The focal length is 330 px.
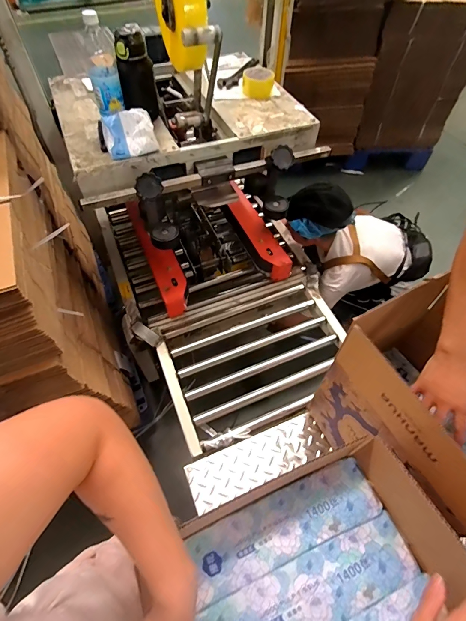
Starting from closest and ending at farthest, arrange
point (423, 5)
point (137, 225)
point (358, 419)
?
point (358, 419) → point (137, 225) → point (423, 5)

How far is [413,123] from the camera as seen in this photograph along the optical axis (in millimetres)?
2329

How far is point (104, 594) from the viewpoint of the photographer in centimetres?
44.7

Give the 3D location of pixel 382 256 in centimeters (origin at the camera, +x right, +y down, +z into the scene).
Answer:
(59.0, -21.4, 130.7)

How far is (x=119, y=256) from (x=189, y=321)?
44.1cm

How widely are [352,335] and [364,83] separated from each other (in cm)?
216.4

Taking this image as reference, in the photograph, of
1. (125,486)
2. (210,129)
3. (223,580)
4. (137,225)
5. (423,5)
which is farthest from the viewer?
(423,5)

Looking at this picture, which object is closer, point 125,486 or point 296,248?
point 125,486

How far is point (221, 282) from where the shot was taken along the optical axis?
1.260 metres

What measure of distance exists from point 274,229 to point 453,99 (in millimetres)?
1833

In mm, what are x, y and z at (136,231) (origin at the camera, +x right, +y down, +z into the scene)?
(-401, -331, 1379)

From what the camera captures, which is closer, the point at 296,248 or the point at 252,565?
the point at 252,565

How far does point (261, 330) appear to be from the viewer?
1150 mm

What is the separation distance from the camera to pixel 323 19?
1817mm

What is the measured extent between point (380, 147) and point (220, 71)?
178.7cm

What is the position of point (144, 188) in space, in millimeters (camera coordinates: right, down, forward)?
(-211, -291, 791)

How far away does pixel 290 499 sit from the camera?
0.528 metres

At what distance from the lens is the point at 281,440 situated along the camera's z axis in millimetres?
909

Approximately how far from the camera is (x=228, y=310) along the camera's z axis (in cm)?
117.5

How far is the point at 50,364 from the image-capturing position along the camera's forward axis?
0.747 m

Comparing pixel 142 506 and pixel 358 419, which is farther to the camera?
pixel 358 419

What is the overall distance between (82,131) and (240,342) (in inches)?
30.11

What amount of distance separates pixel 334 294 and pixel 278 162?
0.600 metres
